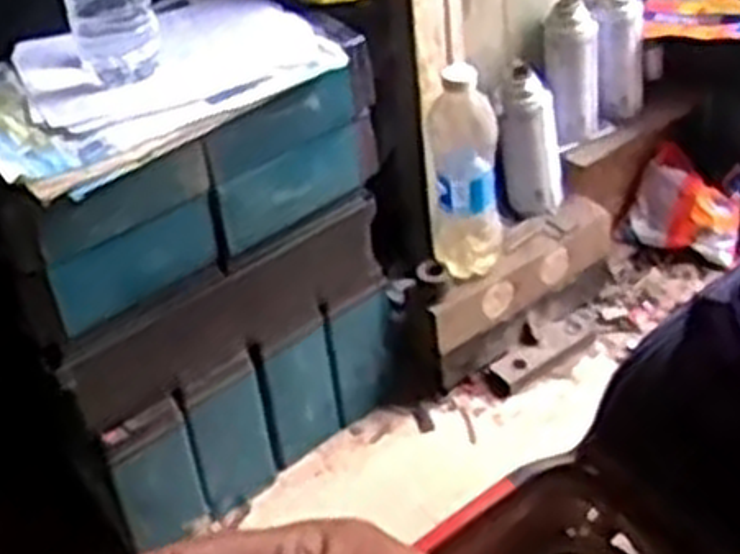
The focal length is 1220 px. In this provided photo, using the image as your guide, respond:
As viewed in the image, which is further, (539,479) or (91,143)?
(91,143)

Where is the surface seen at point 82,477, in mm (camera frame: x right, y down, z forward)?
(-258, 180, 1160)

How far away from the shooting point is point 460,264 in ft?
4.12

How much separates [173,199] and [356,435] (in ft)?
1.26

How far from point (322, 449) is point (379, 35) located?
41.8 centimetres

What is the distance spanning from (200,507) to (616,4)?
0.66 m

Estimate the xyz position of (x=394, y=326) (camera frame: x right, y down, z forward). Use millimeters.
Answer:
(26, 51, 1271)

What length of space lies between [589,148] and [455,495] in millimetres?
395

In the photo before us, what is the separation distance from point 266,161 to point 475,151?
0.23 metres

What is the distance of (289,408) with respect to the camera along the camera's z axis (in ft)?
3.93

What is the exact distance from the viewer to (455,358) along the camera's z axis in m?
1.26

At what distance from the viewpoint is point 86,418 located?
1032 millimetres

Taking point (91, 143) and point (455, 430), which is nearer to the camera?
point (91, 143)

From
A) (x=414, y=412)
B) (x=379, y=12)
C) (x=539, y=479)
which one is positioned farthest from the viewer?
(x=414, y=412)

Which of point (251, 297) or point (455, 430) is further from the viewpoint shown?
point (455, 430)

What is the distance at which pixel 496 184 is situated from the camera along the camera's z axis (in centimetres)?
122.3

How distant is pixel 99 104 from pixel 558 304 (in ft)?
1.86

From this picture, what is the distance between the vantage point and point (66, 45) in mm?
999

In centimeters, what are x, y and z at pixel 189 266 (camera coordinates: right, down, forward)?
(-14.9, -1.0, 103.9)

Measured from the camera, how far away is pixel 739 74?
1379 mm

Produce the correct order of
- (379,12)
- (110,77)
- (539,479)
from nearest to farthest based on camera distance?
(539,479) < (110,77) < (379,12)

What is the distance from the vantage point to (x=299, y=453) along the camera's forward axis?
122.8 centimetres

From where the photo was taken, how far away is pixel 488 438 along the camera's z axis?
4.078ft
